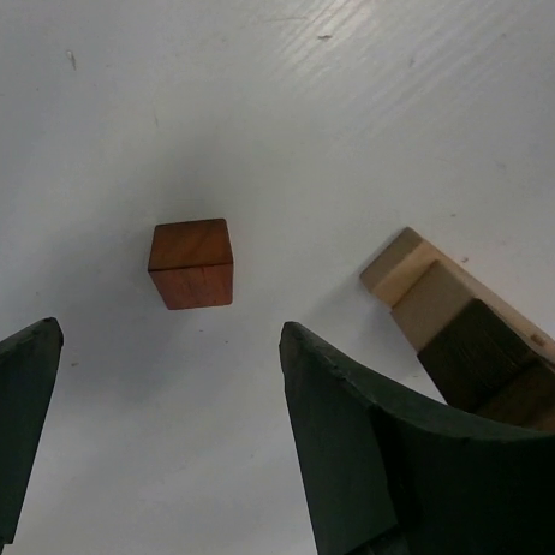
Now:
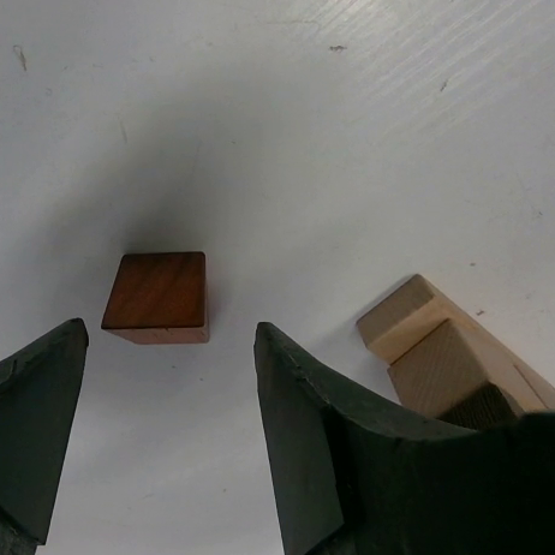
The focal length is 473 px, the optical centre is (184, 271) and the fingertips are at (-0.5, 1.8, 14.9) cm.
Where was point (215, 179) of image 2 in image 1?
[232, 154]
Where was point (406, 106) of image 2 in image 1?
[383, 81]
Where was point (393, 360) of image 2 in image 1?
[394, 304]
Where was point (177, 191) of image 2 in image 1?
[200, 168]
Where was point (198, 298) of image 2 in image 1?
[226, 247]
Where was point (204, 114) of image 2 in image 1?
[221, 99]
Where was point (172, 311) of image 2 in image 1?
[205, 256]
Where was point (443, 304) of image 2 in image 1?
[432, 248]
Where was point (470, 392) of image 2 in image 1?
[460, 310]
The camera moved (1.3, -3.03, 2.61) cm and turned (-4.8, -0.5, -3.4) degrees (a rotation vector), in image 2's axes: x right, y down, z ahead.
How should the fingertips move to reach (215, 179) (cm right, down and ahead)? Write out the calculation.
In image 1: (232, 154)
Lens distortion: small
With the camera's turn undone = (232, 154) rotated by (4.8, 0.5, 3.4) degrees = (246, 114)
Shift in y = 114 − 179 = -65 px
Pixels from centre = 114 − 271 = -157 px
Depth = (focal length × move down − pixels from centre × move ahead) ÷ shift = (473 × (-3.03) − (-157) × 2.61) ÷ (-65) = (-1433.19 − (-409.77)) ÷ (-65) = -1023.42 ÷ (-65) = 15.7 cm
Right of the camera = (x − centre x) × depth ÷ focal length = (215 − 184) × 15.7 ÷ 473 = 1.0 cm
Down from the camera = (y − centre y) × depth ÷ focal length = (179 − 271) × 15.7 ÷ 473 = -3.1 cm
From the fingertips = (right, down, depth) − fingertips = (1.0, -3.1, 15.7) − (-0.5, 1.8, 14.9) = (1.5, -4.9, 0.8) cm
Would closing now pinch that exact spot? no
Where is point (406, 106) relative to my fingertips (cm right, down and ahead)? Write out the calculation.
In image 1: (383, 81)
Lens distortion: small
With the camera's turn undone = (383, 81) rotated by (4.8, 0.5, 3.4) degrees = (408, 45)
Shift in y = 45 − 106 = -61 px
Pixels from centre = 45 − 271 = -226 px
Depth = (focal length × move down − pixels from centre × move ahead) ÷ shift = (473 × (-3.03) − (-226) × 2.61) ÷ (-61) = (-1433.19 − (-589.86)) ÷ (-61) = -843.33 ÷ (-61) = 13.8 cm
Right of the camera = (x − centre x) × depth ÷ focal length = (406 − 184) × 13.8 ÷ 473 = 6.5 cm
Down from the camera = (y − centre y) × depth ÷ focal length = (106 − 271) × 13.8 ÷ 473 = -4.8 cm
From the fingertips = (right, down, depth) − fingertips = (6.5, -4.8, 13.8) − (-0.5, 1.8, 14.9) = (7.0, -6.6, -1.1) cm
Would closing now pinch that exact spot? no
